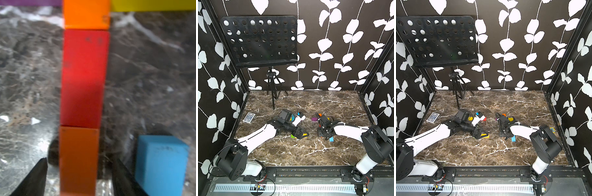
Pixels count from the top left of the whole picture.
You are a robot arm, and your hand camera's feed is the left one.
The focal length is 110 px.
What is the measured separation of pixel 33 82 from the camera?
8.3 centimetres

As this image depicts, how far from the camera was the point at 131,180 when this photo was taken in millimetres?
71

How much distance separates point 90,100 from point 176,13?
8.2 centimetres

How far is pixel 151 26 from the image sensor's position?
0.289 feet

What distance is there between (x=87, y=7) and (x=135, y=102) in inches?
2.78

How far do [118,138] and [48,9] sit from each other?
0.110 metres

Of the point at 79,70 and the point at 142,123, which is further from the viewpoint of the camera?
the point at 142,123

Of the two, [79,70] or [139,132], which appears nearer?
[79,70]

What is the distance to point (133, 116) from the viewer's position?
0.096m

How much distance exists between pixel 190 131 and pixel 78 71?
0.325 ft

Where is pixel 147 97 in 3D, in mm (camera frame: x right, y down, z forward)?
(37, 0, 95)

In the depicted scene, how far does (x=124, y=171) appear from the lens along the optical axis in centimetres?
7.8

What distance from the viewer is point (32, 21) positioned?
7.8 cm

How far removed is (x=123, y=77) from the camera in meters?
0.091

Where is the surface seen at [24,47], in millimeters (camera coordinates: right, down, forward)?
(-59, -37, 79)

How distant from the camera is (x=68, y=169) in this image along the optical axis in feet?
0.266
